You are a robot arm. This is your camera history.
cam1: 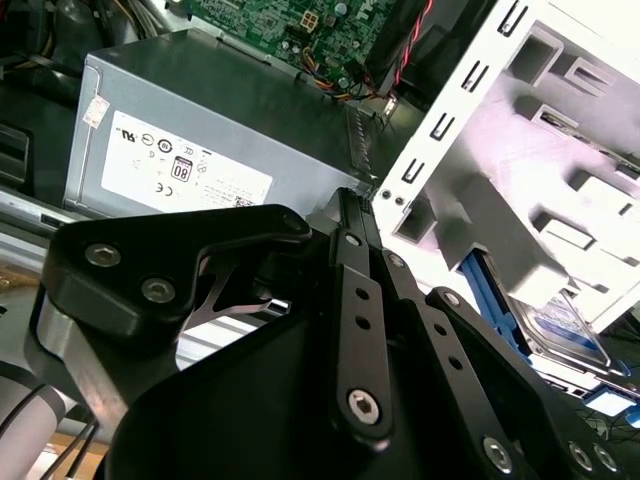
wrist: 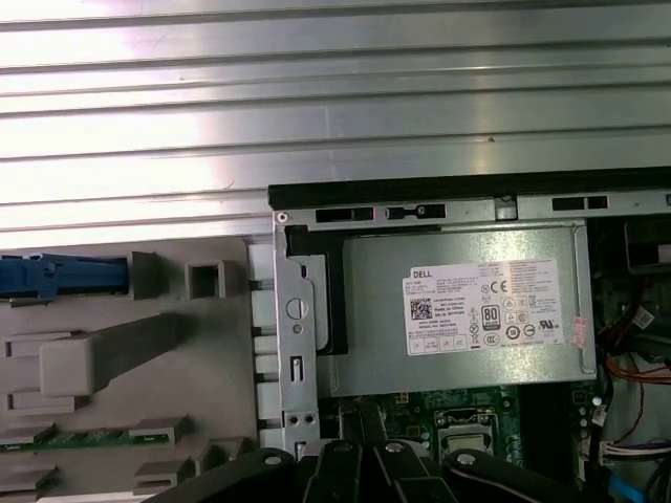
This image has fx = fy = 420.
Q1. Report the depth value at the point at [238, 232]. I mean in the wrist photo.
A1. 35.8 centimetres

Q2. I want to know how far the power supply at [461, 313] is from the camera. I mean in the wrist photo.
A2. 20.1 centimetres

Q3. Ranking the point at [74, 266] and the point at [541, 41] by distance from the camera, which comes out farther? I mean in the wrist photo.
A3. The point at [541, 41]

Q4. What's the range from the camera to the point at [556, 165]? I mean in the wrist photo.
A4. 36.5 centimetres

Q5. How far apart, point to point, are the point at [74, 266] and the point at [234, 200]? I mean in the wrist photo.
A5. 14.1 centimetres

